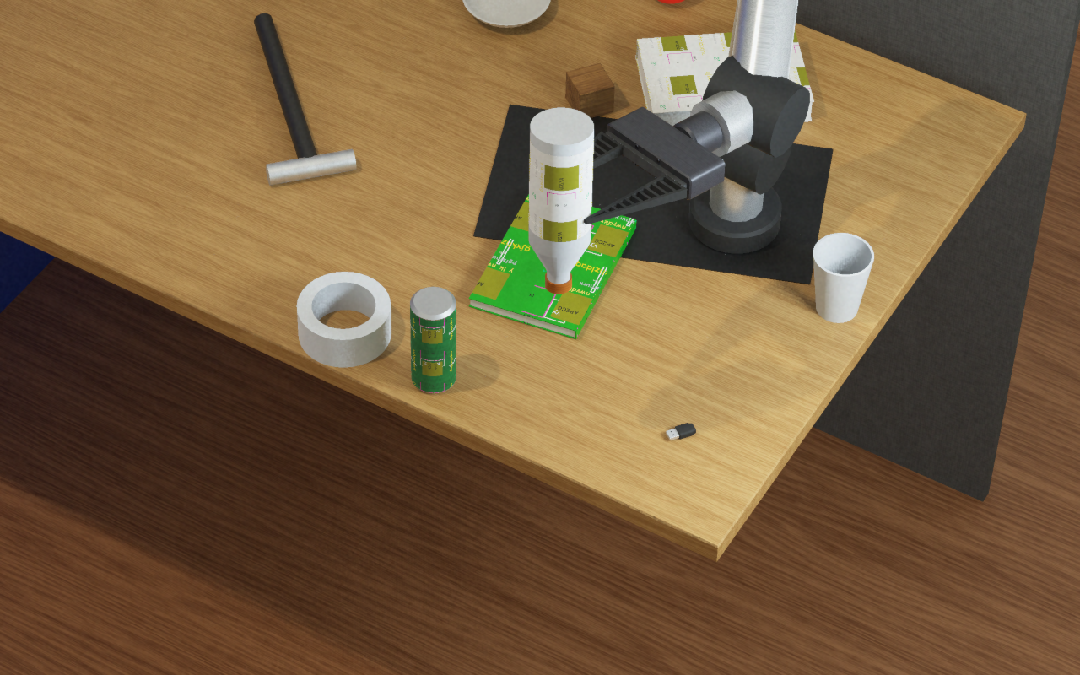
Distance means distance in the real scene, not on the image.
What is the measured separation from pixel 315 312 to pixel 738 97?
591mm

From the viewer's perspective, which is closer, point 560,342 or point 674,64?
point 560,342

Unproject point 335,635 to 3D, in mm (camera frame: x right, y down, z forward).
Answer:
(-296, 432, 4520)

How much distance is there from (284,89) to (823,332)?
771 millimetres

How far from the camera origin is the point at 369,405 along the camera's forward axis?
4823mm

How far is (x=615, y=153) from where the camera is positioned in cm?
346.4

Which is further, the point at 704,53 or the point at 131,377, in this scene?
the point at 131,377

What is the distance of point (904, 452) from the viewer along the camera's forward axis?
473.6 cm

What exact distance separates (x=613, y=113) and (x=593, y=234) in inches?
9.29

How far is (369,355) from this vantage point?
3691 millimetres

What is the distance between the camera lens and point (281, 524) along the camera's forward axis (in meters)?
4.66

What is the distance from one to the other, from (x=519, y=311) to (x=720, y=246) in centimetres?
27.2

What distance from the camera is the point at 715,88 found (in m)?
3.51

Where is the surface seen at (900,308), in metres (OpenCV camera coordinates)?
(0.523, -0.042, 4.531)

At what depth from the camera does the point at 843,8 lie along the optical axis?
420.6 centimetres

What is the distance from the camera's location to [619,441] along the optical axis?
3.62 m

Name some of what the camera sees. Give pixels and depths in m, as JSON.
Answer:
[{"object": "book", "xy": [524, 277], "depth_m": 3.776}, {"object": "cup", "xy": [840, 275], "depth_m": 3.682}]

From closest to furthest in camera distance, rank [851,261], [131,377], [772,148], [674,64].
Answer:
[772,148] → [851,261] → [674,64] → [131,377]
